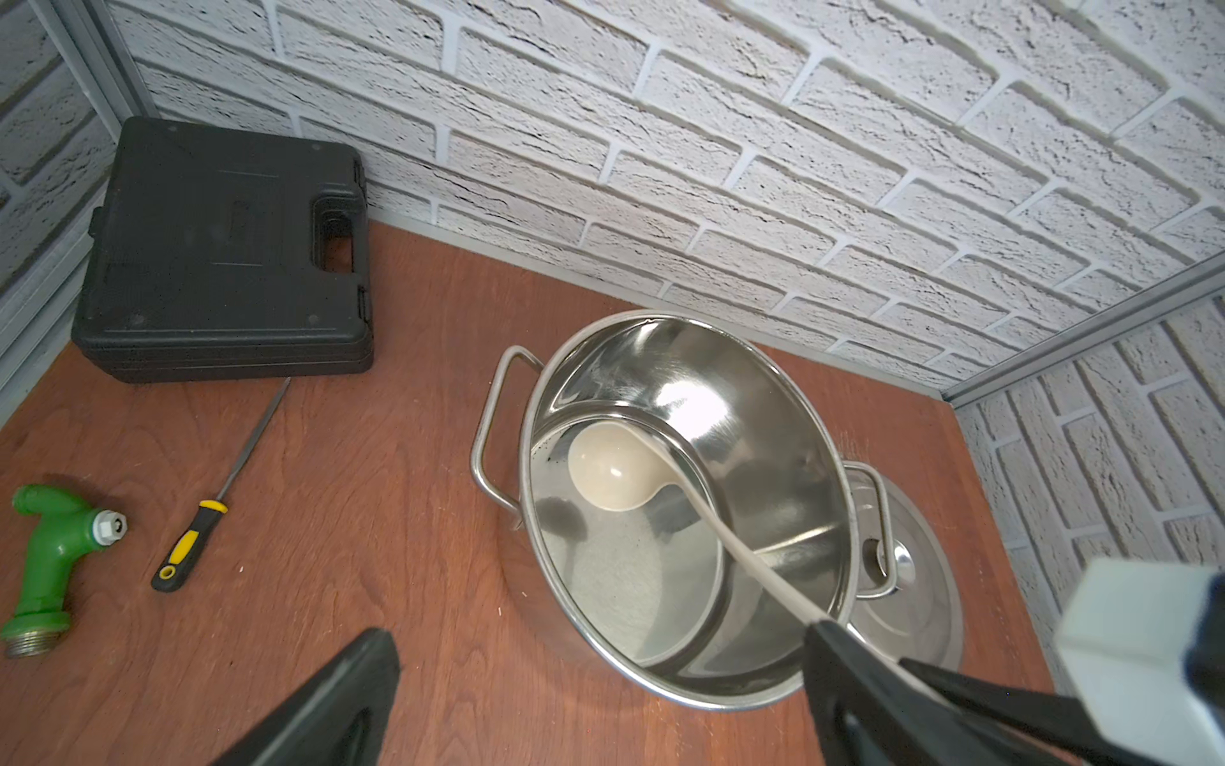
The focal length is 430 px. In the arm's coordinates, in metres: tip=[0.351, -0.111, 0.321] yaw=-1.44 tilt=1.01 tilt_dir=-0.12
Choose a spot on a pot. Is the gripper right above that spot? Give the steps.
Pot: pixel (631, 592)
Going straight down, the gripper lands at: (464, 642)
Offset right in the image ≈ 0.146 m
Offset up in the image ≈ 0.039 m
Image right, in the arm's axes = (cos(yaw), sin(yaw)) = (cos(-1.44), sin(-1.44)) = (0.130, -0.991)
Image up, in the arm's axes = (-sin(yaw), cos(yaw)) = (0.991, 0.130)
Move = offset right × image right + offset up × image up = 0.146 × (0.130, -0.991) + 0.039 × (0.991, 0.130) = (0.058, -0.140) m
New position = tip + move = (0.351, -0.111) + (0.058, -0.140) = (0.409, -0.251) m
Distance to move = √(0.058² + (-0.140)²) = 0.152 m
Lined up (within 0.02 m)? 0.152 ≥ 0.02, so no
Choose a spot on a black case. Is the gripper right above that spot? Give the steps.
Black case: pixel (210, 296)
Going straight down, the gripper lands at: (464, 642)
Offset right in the image ≈ -0.233 m
Offset up in the image ≈ 0.227 m
Image right, in the arm's axes = (cos(yaw), sin(yaw)) = (cos(-1.44), sin(-1.44)) = (0.130, -0.991)
Image up, in the arm's axes = (-sin(yaw), cos(yaw)) = (0.991, 0.130)
Move = offset right × image right + offset up × image up = -0.233 × (0.130, -0.991) + 0.227 × (0.991, 0.130) = (0.195, 0.260) m
New position = tip + move = (0.351, -0.111) + (0.195, 0.260) = (0.546, 0.149) m
Distance to move = √(0.195² + 0.260²) = 0.325 m
Lined up (within 0.02 m)? 0.325 ≥ 0.02, so no
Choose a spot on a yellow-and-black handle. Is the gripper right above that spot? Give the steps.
Yellow-and-black handle: pixel (176, 567)
Going straight down, the gripper lands at: (464, 642)
Offset right in the image ≈ -0.206 m
Offset up in the image ≈ 0.044 m
Image right, in the arm's axes = (cos(yaw), sin(yaw)) = (cos(-1.44), sin(-1.44)) = (0.130, -0.991)
Image up, in the arm's axes = (-sin(yaw), cos(yaw)) = (0.991, 0.130)
Move = offset right × image right + offset up × image up = -0.206 × (0.130, -0.991) + 0.044 × (0.991, 0.130) = (0.017, 0.210) m
New position = tip + move = (0.351, -0.111) + (0.017, 0.210) = (0.368, 0.099) m
Distance to move = √(0.017² + 0.210²) = 0.211 m
Lined up (within 0.02 m)? 0.211 ≥ 0.02, so no
